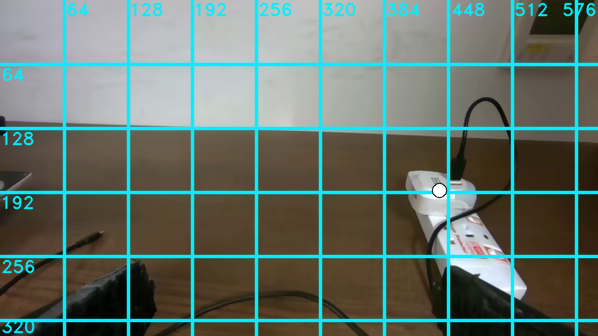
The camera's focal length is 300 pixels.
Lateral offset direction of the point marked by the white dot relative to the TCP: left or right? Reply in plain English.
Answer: I'd say right.
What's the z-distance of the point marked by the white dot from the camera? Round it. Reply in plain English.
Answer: 34 cm or so.
